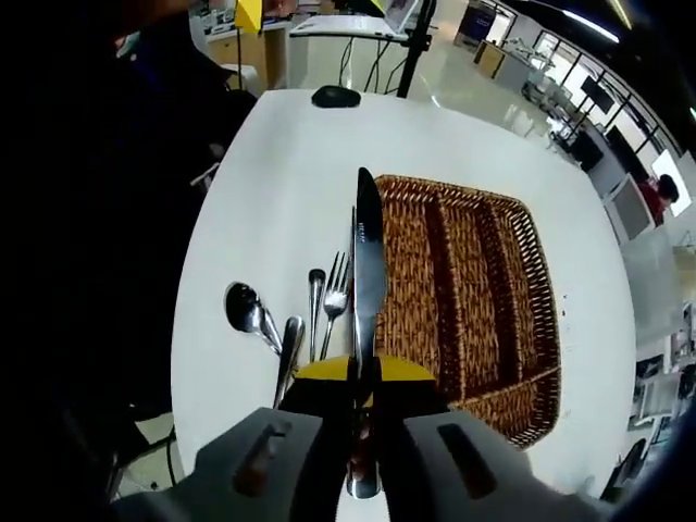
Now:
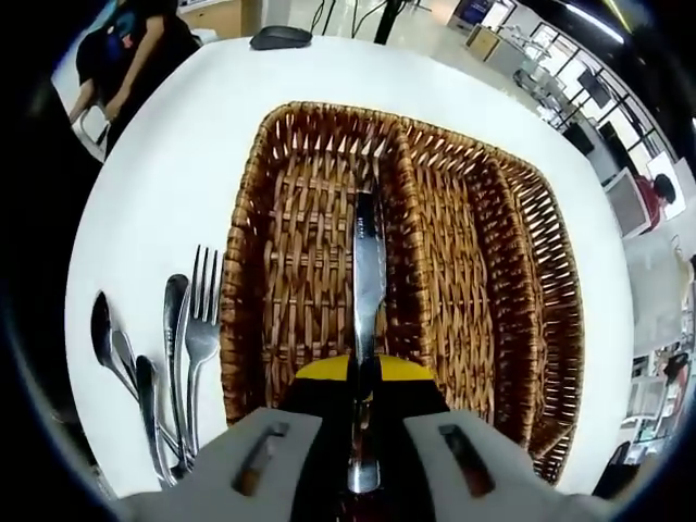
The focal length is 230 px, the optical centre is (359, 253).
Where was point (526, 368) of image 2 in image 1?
[512, 315]
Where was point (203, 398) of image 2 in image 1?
[333, 341]
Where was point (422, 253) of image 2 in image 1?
[452, 253]
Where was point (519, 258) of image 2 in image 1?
[503, 256]
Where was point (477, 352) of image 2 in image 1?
[484, 310]
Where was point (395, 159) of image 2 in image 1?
[436, 207]
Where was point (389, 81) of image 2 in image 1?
[422, 138]
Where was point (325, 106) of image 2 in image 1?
[400, 177]
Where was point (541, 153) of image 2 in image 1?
[534, 184]
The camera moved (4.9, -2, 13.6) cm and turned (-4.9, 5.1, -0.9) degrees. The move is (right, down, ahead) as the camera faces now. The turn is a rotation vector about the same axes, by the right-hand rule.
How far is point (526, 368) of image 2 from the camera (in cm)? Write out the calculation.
Match in image 1: (512, 315)
Lens distortion: too large to triangulate
Depth by eye ≈ 10.8 cm
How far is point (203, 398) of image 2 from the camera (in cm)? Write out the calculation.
Match in image 1: (333, 341)
Lens distortion: too large to triangulate
Depth by eye ≈ 9.9 cm
